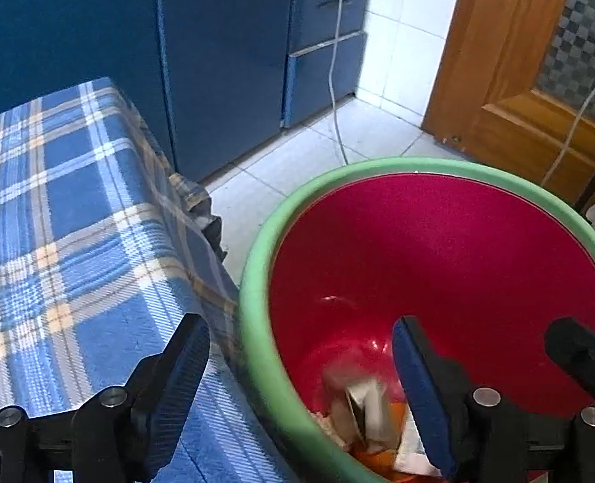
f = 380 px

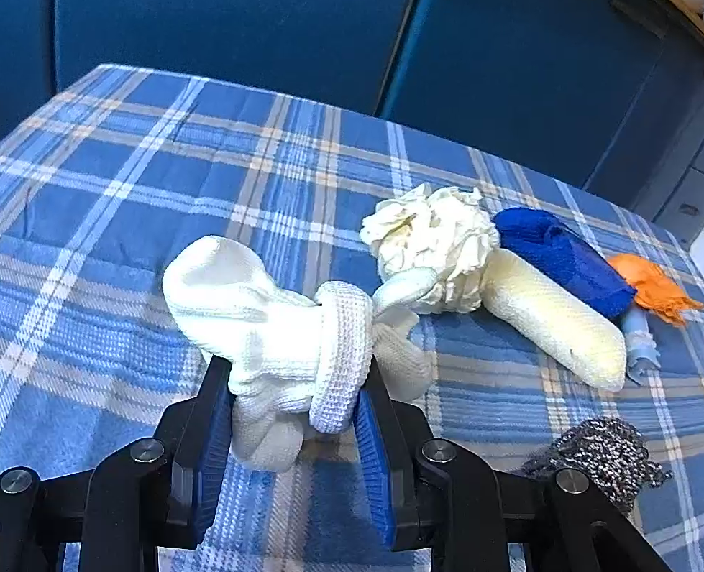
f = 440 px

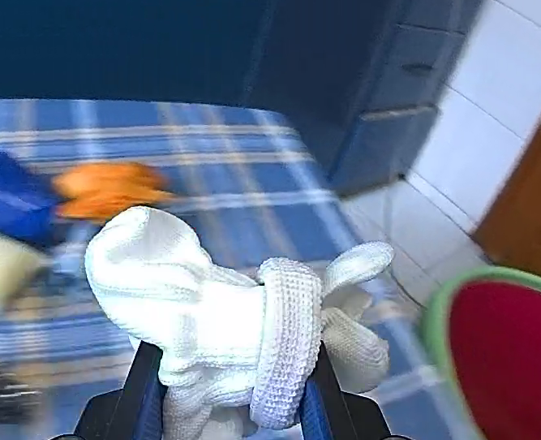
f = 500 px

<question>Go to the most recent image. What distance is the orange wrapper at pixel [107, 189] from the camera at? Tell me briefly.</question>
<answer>25.5 centimeters or so.</answer>
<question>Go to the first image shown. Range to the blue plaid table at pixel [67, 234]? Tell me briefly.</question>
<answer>17.0 centimeters.</answer>
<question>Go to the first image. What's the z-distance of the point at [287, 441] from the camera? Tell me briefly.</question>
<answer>Depth: 14.4 centimeters.</answer>
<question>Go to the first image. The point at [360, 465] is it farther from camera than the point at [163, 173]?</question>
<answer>no</answer>
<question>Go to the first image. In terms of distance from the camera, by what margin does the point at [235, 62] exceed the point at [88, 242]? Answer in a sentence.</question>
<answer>The point at [235, 62] is farther by 61.7 centimeters.</answer>
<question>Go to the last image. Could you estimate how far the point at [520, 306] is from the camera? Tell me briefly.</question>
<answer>42.1 centimeters, roughly.</answer>
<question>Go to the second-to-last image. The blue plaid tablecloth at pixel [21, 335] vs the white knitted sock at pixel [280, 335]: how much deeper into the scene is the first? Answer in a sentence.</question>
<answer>The blue plaid tablecloth at pixel [21, 335] is farther by 2.4 centimeters.</answer>
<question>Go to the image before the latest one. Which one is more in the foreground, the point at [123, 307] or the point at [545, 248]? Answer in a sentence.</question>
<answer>That would be the point at [123, 307].</answer>
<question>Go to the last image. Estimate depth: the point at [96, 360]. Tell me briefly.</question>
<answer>Depth: 21.4 centimeters.</answer>
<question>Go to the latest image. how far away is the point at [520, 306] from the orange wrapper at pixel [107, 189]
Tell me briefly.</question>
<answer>Roughly 37.2 centimeters in a straight line.</answer>
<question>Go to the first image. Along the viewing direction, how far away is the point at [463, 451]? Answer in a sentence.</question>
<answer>I'd estimate 6.4 centimeters.</answer>
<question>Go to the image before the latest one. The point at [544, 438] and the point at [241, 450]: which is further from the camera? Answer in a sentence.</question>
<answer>The point at [544, 438] lies farther out.</answer>
